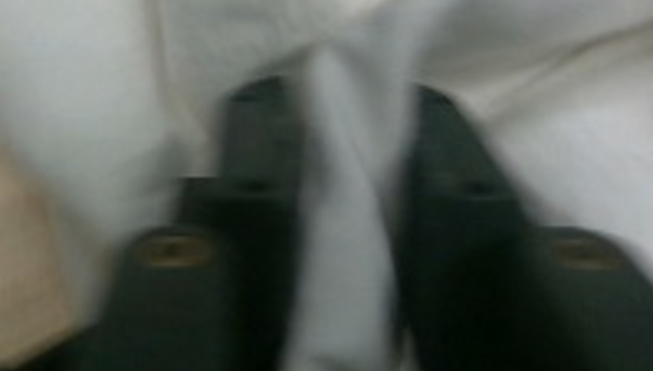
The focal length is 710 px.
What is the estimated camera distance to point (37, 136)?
0.10 m

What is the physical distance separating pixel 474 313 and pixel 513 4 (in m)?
0.06

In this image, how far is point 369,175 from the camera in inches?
3.65

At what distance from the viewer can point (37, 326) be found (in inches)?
4.47

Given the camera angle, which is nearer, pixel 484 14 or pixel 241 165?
pixel 241 165

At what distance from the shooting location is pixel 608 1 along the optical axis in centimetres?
12.0

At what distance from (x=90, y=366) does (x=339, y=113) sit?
0.05m

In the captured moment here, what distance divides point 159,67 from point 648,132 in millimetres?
83

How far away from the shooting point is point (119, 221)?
101 millimetres

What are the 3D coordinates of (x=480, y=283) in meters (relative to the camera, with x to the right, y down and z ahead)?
(0.016, 0.010, 0.079)

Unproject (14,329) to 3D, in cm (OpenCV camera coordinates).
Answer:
(-5.1, 2.4, 11.6)

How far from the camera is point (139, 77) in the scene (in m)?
0.11

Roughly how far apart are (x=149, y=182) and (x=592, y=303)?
6.4 centimetres

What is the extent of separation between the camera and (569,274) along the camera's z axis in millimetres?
68

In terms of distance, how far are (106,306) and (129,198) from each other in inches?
1.63

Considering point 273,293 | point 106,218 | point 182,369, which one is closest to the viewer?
point 182,369

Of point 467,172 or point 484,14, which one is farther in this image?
point 484,14

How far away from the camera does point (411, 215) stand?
84mm

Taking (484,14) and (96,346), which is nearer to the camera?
(96,346)

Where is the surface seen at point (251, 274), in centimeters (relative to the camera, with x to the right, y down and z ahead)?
(-0.8, 0.9, 7.8)

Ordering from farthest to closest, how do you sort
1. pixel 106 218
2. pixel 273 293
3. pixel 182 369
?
1. pixel 106 218
2. pixel 273 293
3. pixel 182 369

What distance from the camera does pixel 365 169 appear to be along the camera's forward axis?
3.67 inches
